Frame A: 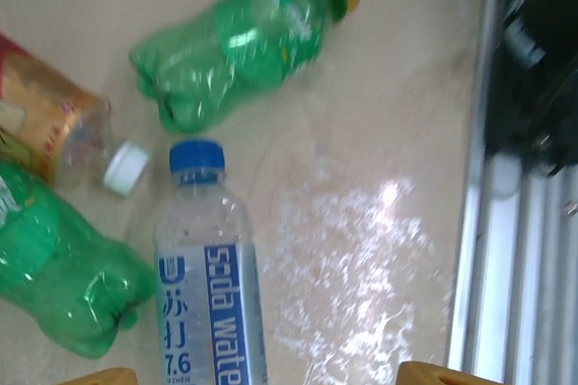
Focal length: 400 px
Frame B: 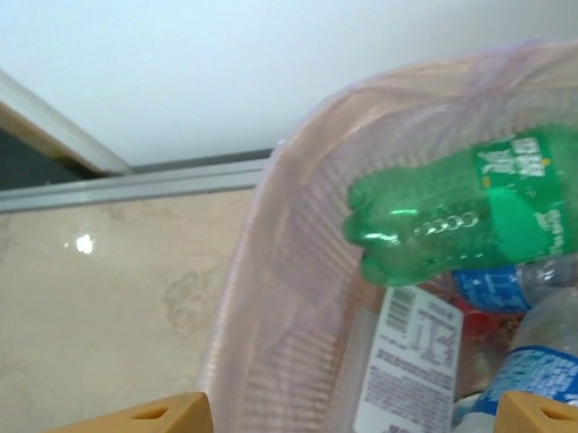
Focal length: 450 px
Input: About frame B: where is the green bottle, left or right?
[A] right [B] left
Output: A
